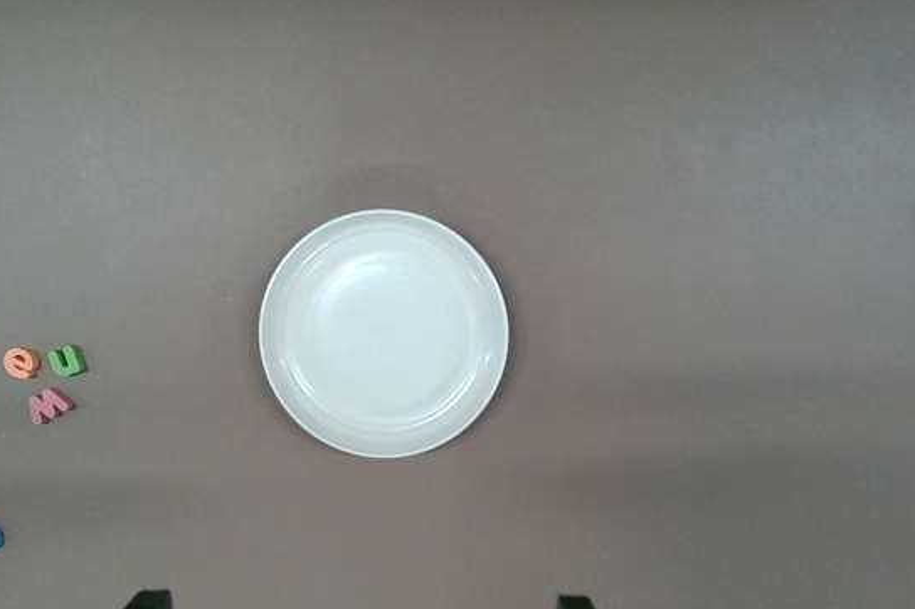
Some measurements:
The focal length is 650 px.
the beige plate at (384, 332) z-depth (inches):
21.2
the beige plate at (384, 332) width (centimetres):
20.0
